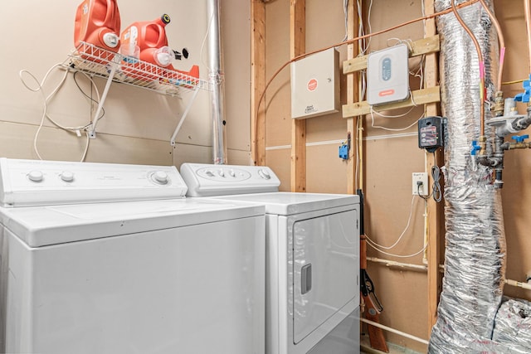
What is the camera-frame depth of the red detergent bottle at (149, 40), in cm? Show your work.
Opposite edges: (119, 52), (172, 52)
Actual size parallel to the image plane ≈ 28.9 cm
Size in pixels = 172 - 119 = 53 px
Focal length ≈ 290 px
Distance = focal length × actual size / size in pixels = 290 × 28.9 / 53 = 158.1 cm
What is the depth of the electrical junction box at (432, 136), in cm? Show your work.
Opposite edges: (432, 116), (432, 152)
Actual size parallel to the image plane ≈ 19.7 cm
Size in pixels = 152 - 116 = 36 px
Distance = focal length × actual size / size in pixels = 290 × 19.7 / 36 = 158.7 cm
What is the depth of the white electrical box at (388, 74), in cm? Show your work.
Opposite edges: (389, 47), (389, 103)
Actual size parallel to the image plane ≈ 34.5 cm
Size in pixels = 103 - 47 = 56 px
Distance = focal length × actual size / size in pixels = 290 × 34.5 / 56 = 178.7 cm
